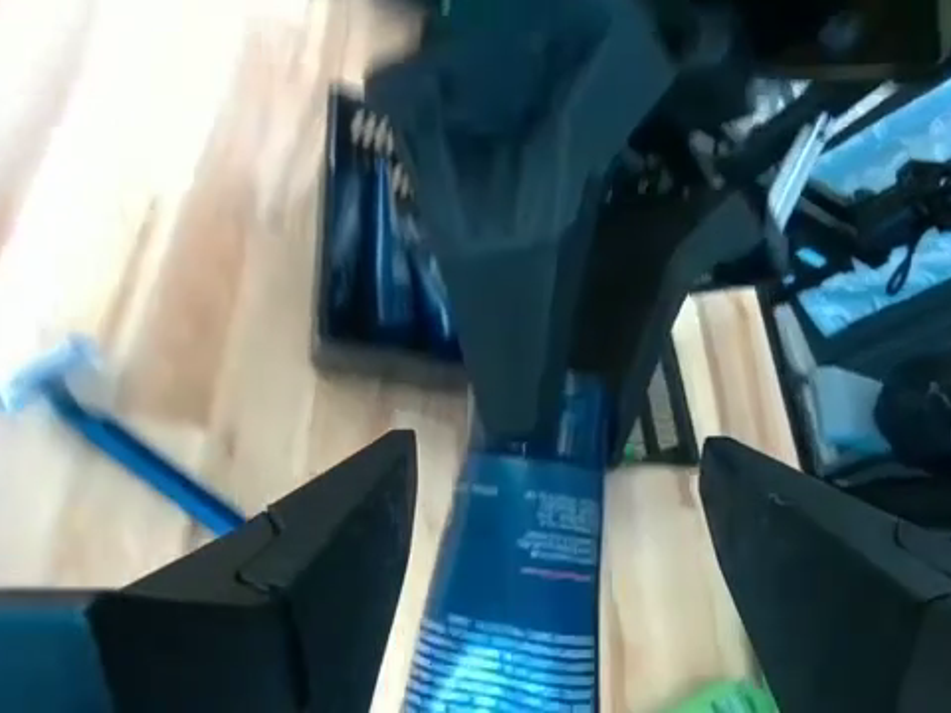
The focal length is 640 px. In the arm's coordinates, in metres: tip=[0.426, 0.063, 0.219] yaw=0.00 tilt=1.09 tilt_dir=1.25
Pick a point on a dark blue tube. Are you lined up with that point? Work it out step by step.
Dark blue tube: at (506, 644)
Going straight down, the gripper lands at: (517, 504)
Gap right in the image: about 0.003 m
Gap up in the image: about -0.022 m
Image right, in the arm's axes = (cos(yaw), sin(yaw)) = (cos(0.00), sin(0.00)) = (1.000, 0.000)
Image up, in the arm's axes = (-sin(yaw), cos(yaw)) = (0.000, 1.000)
Move = gap right * image right + gap up * image up = 0.003 * (1.000, 0.000) + (-0.022) * (0.000, 1.000) = (0.003, -0.022) m
Goal = tip + move = (0.426, 0.063) + (0.003, -0.022) = (0.429, 0.041) m
Length of the move = sqrt(0.003^2 + (-0.022)^2) = 0.022 m
Lined up (within 0.02 m)? 0.022 >= 0.02, so no
